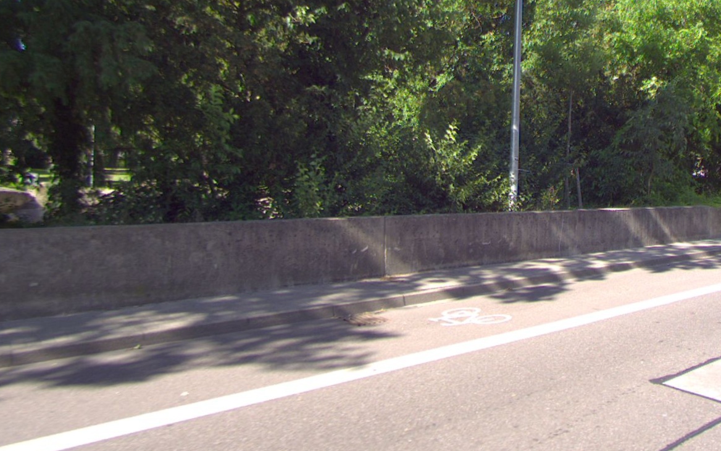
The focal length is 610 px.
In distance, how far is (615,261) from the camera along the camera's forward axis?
406 inches

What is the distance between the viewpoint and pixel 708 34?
15.0 meters

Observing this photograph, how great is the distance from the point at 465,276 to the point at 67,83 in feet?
18.6

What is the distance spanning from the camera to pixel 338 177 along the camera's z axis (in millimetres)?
9122

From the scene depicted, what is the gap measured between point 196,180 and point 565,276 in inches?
222

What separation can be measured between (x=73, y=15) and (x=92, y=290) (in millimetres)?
3790

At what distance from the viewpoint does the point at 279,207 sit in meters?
8.99

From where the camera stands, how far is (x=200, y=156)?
837cm

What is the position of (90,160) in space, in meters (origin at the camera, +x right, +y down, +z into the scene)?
(-3.41, -0.80, 8.19)

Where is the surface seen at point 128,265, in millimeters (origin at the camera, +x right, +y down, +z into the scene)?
(-2393, 394, 6742)

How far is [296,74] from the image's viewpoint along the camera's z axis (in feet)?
36.1

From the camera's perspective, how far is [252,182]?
9.89 meters

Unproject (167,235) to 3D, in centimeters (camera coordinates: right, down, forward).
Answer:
(-206, 9, 693)

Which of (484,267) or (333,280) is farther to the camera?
(484,267)

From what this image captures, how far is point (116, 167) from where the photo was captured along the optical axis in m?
8.04

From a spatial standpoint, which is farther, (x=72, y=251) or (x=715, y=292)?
(x=715, y=292)

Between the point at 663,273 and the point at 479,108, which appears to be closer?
the point at 663,273

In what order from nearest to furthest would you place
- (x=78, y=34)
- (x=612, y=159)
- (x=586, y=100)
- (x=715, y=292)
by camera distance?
(x=78, y=34) < (x=715, y=292) < (x=612, y=159) < (x=586, y=100)

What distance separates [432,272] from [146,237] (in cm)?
393

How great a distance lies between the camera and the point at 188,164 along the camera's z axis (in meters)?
8.26

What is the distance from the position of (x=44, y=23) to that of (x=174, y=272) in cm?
337

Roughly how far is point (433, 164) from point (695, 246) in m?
6.53

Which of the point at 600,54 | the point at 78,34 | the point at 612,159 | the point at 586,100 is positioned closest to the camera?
the point at 78,34
